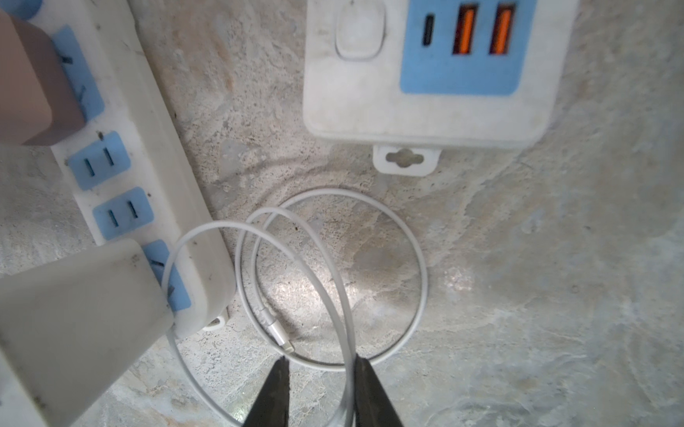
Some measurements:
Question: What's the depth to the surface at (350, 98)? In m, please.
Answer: 0.091 meters

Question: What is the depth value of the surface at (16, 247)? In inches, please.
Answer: 6.8 inches

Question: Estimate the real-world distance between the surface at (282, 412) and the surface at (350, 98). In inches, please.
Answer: 3.7 inches

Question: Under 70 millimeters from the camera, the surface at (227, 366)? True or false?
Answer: false

